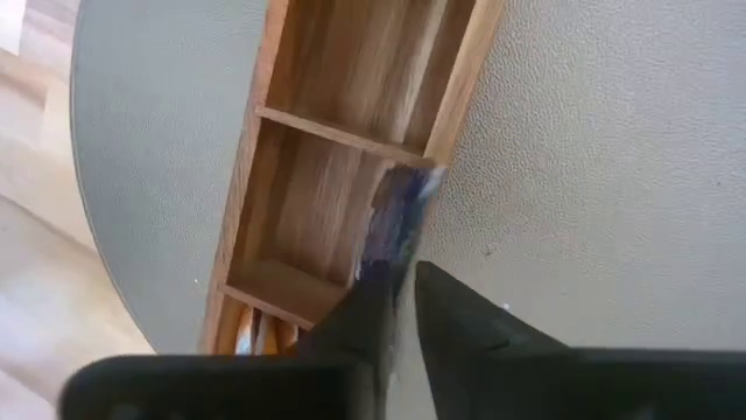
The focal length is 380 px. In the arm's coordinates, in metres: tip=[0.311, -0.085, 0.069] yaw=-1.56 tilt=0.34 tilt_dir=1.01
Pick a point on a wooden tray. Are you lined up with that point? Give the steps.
Wooden tray: pixel (368, 63)
Where the gripper would land: (438, 221)
Error right in the image ≈ -0.033 m
Error up in the image ≈ 0.073 m
Image right, in the arm's axes = (cos(yaw), sin(yaw)) = (cos(-1.56), sin(-1.56)) = (0.011, -1.000)
Image up, in the arm's axes = (-sin(yaw), cos(yaw)) = (1.000, 0.011)
Move = error right × image right + error up × image up = -0.033 × (0.011, -1.000) + 0.073 × (1.000, 0.011) = (0.073, 0.034) m
Goal = tip + move = (0.311, -0.085) + (0.073, 0.034) = (0.384, -0.051) m
Distance to move = √(0.073² + 0.034²) = 0.081 m
Lined up (within 0.02 m)? 0.081 ≥ 0.02, so no
